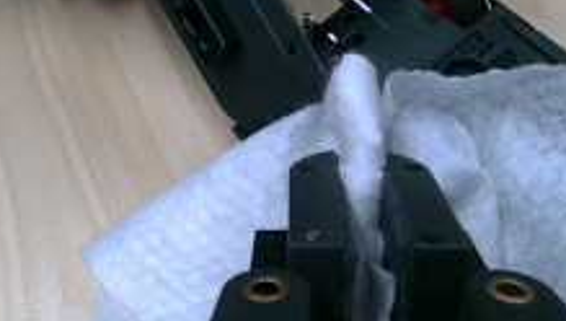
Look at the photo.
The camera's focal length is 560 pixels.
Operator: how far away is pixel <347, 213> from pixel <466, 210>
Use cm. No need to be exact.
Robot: 2 centimeters
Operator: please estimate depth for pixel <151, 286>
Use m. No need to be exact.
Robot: 0.10 meters
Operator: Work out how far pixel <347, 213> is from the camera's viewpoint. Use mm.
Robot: 79 millimeters
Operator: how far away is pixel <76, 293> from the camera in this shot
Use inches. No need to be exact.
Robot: 6 inches
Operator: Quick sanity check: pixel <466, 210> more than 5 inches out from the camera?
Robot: No
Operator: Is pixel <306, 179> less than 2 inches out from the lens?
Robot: No
